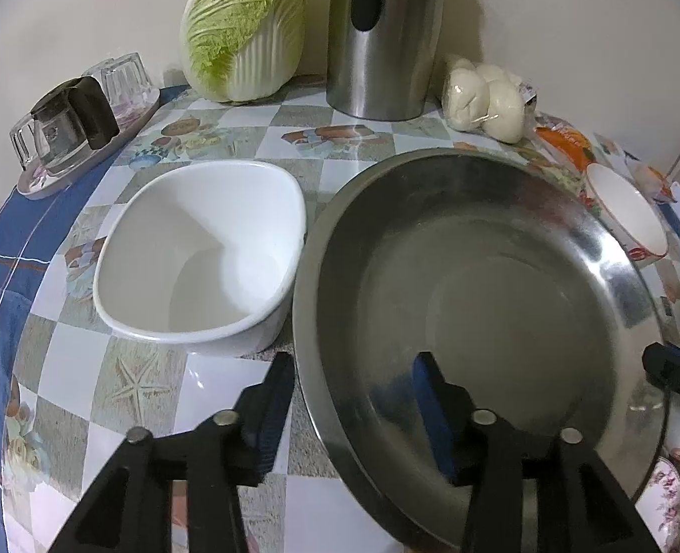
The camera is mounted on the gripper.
Input: Judge whether the point at (427, 119) lies more than 200 mm away from the camera. Answer yes or no.
Output: yes
Input: How far does the point at (446, 469) lie from the point of view of this shot? No need to be exact.
Output: about 65 mm
Input: depth from camera for the point at (214, 64)
No need to be exact.
Output: about 256 mm
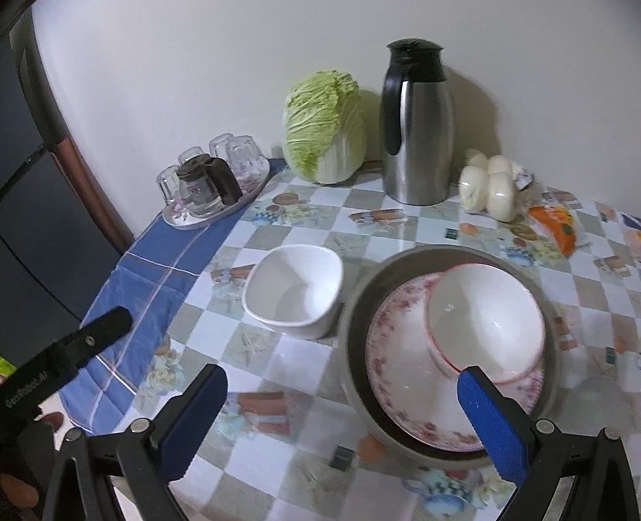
Input: Judge whether the point at (160, 156) lies more than 400 mm away from the camera. Answer yes or no.
Output: yes
Input: How far does the point at (263, 498) lie from the point of view of this shot? No need to be exact.
Output: about 201 mm
Input: depth from camera for the point at (420, 140)
No need to be exact.
Output: about 375 mm
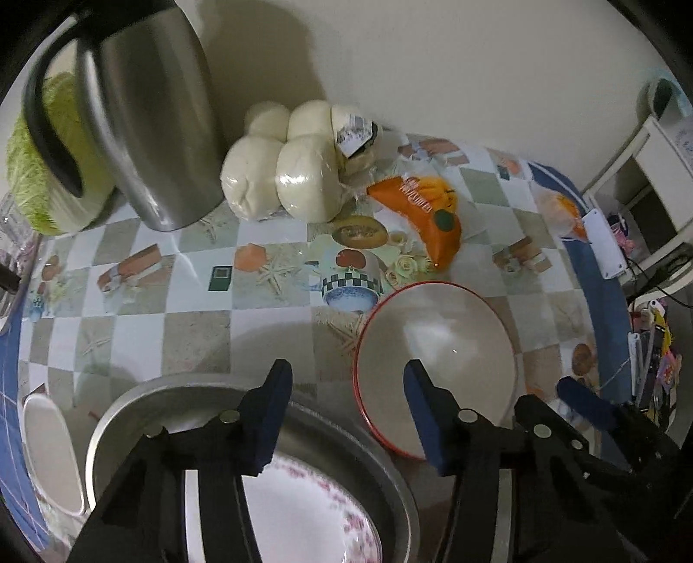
Input: Judge whether the point at (352, 484) lies more than 300 mm away from the camera. Answer yes or no.
Output: no
Input: How far does the point at (296, 373) lie from the point of view of this shot? No need to be exact.
Output: about 195 mm
Input: depth from camera for the point at (186, 434)
No need to be exact.
Output: about 70 mm
